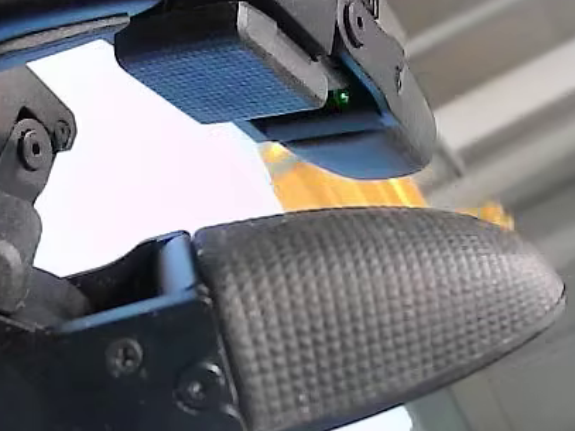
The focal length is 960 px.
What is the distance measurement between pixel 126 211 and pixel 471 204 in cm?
214.2

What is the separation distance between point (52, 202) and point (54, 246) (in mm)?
20

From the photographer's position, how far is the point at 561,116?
2423mm

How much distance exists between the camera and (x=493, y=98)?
8.301ft

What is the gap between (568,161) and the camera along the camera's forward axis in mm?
2357

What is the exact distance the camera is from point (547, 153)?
237.2cm

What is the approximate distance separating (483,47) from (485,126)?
0.724 ft

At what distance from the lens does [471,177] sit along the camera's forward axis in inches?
96.98

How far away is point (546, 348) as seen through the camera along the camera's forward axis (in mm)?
2412

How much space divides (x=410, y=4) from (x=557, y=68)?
0.44 meters

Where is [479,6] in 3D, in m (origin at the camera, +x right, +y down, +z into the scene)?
(0.518, -0.575, 2.477)

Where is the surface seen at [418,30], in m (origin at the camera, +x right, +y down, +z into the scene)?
(0.359, -0.513, 2.552)

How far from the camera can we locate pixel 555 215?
7.789 ft

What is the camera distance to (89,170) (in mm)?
381

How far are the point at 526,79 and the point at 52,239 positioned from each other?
230.3cm

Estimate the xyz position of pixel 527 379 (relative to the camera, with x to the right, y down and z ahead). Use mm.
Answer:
(638, 427, 2440)

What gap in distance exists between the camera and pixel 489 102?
253.8 cm
